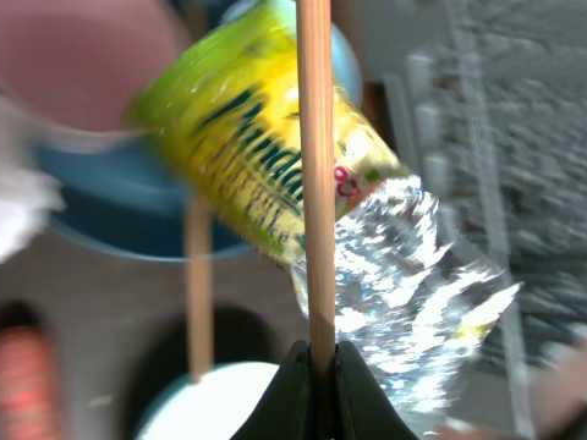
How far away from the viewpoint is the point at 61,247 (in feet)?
0.754

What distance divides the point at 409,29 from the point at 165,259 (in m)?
0.249

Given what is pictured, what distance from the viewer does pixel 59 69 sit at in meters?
0.232

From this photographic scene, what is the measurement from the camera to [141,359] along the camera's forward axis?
246 mm

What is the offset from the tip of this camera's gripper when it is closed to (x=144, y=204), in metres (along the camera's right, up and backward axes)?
(-0.095, 0.043, -0.153)

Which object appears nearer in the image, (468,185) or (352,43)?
(468,185)

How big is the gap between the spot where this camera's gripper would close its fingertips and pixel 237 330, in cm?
19.1

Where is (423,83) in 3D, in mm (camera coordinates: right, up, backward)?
(101, 105, -300)

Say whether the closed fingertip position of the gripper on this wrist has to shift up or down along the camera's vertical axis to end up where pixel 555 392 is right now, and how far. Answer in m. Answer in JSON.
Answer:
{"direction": "down", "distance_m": 0.187}

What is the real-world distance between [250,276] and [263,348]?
5.3cm

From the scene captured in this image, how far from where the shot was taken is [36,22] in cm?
22.6

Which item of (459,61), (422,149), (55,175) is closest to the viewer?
(55,175)

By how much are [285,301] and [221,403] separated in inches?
3.23

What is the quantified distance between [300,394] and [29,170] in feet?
0.658

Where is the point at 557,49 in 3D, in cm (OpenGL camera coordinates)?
(32.9, 21.3, -47.2)

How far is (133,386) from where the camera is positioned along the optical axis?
243 mm

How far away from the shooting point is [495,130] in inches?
16.45

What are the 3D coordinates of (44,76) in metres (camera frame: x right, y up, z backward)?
(-0.138, 0.080, -0.228)

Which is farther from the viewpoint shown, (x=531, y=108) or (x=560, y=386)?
(x=560, y=386)

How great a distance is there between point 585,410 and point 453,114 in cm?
49.7

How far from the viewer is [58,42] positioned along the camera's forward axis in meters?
0.233

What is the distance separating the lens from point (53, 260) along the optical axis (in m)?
0.227

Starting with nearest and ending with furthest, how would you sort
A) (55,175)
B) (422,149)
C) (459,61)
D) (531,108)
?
(55,175), (459,61), (422,149), (531,108)

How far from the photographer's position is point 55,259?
0.228 metres

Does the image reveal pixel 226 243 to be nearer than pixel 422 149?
Yes

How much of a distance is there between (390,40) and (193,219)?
216mm

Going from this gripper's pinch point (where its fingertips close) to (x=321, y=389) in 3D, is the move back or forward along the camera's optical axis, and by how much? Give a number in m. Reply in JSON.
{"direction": "back", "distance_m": 0.022}
